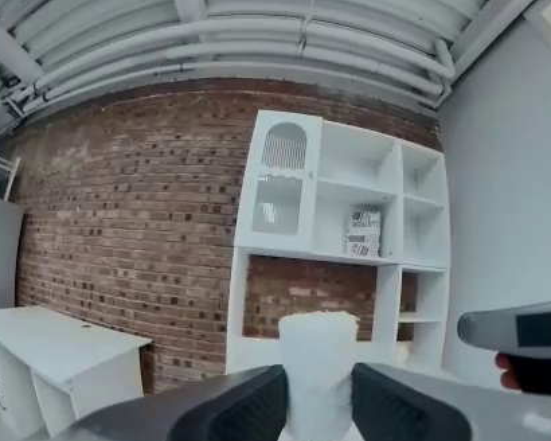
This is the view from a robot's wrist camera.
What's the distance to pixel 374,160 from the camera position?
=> 107.6 cm or so.
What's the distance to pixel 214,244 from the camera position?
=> 108.0 cm or so.
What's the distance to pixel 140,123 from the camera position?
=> 132.1 cm or so.
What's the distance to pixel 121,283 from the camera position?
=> 104.2 cm or so.
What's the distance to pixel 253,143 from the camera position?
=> 87.0 cm or so.
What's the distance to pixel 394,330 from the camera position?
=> 66.9 cm or so.
